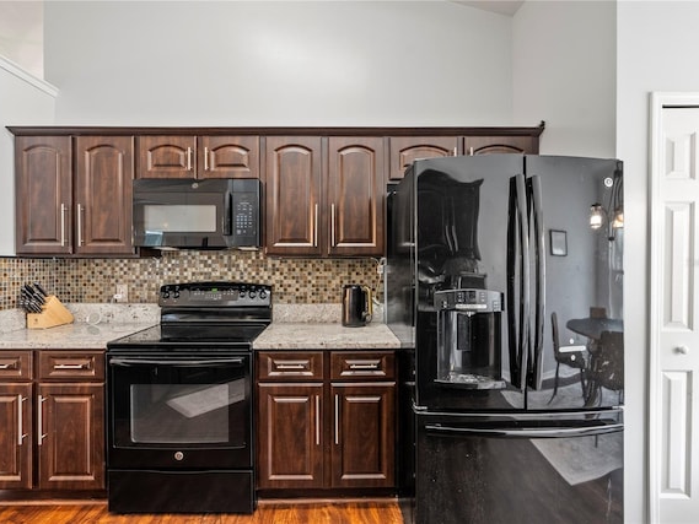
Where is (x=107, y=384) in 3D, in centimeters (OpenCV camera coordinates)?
(-129, 65, 241)

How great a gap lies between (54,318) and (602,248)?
314 cm

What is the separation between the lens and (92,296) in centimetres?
316

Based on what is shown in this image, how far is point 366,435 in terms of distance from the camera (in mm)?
2502

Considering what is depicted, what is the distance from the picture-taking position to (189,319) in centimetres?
311

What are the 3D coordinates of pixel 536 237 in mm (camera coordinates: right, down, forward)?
(792, -104, 1973)

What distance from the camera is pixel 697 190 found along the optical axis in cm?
217

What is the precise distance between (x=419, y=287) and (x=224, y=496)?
154 centimetres

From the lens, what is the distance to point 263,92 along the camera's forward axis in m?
3.23

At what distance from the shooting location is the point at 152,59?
3200mm

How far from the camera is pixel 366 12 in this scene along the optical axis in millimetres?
3249

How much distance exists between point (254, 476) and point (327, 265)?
1399mm

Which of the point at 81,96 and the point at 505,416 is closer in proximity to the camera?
the point at 505,416

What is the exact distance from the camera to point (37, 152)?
2.82 metres

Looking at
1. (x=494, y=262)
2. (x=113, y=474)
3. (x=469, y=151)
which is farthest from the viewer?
(x=469, y=151)

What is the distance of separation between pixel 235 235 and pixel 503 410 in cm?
177

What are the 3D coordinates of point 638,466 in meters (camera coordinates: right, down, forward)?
(1.34, 0.95, 2.17)

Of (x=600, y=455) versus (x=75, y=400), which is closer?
(x=600, y=455)

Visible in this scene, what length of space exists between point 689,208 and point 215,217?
97.2 inches

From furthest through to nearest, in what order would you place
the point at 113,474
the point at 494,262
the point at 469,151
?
the point at 469,151, the point at 113,474, the point at 494,262

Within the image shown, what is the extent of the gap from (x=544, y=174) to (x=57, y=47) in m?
3.33

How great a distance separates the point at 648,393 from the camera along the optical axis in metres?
2.15
